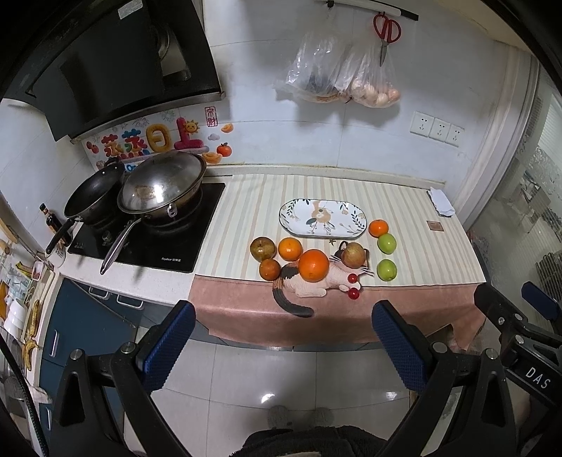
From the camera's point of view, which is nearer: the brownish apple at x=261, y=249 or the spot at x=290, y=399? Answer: brownish apple at x=261, y=249
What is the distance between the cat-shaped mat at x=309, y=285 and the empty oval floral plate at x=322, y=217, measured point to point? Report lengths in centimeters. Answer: 24.4
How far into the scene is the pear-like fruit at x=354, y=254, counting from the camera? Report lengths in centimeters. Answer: 54.0
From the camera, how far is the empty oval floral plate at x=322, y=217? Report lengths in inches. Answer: 27.0
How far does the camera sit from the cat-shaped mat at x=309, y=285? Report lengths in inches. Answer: 21.4
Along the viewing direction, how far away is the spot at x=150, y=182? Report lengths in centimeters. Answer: 52.7
